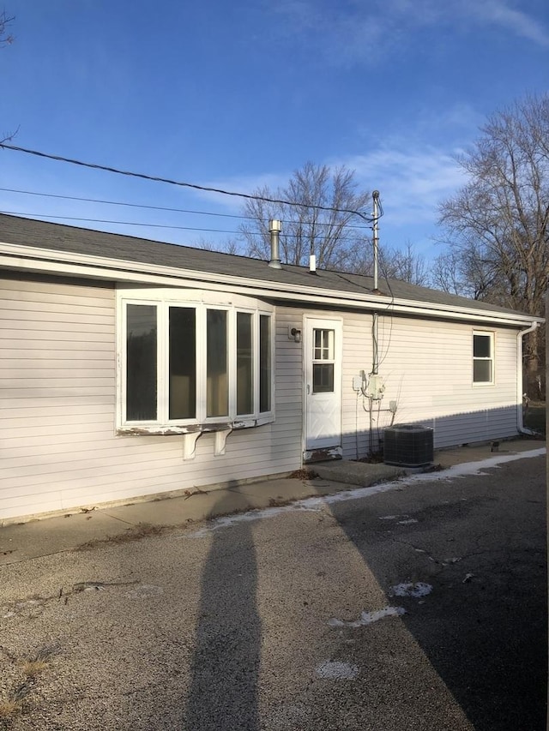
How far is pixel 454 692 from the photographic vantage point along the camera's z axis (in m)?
3.10

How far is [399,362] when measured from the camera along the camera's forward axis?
435 inches

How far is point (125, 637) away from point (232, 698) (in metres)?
0.97

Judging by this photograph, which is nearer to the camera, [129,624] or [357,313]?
[129,624]

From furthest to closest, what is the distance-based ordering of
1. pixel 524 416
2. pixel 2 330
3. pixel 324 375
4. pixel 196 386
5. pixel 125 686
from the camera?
pixel 524 416
pixel 324 375
pixel 196 386
pixel 2 330
pixel 125 686

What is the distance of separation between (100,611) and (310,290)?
5.87 metres

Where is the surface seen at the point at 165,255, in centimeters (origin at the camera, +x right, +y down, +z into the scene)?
(-148, -149, 838)

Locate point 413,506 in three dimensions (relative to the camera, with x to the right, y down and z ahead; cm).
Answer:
(161, 163, 719)

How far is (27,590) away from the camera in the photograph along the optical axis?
14.8 ft

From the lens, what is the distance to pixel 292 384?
920 cm

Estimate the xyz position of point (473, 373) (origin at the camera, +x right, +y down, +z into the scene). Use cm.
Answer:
(415, 16, 1293)

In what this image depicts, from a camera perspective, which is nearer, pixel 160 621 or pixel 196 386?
pixel 160 621

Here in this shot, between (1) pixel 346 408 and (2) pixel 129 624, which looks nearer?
(2) pixel 129 624

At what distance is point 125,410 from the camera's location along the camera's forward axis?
709 centimetres

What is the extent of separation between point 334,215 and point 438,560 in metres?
28.5

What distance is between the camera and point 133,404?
23.4ft

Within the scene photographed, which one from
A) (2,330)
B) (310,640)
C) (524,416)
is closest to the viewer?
(310,640)

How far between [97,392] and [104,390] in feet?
0.28

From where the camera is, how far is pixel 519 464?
10227 millimetres

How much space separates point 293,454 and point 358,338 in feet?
7.58

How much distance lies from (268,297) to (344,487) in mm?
2808

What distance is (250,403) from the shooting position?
27.1 ft

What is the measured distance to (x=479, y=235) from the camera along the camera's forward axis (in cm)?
2944
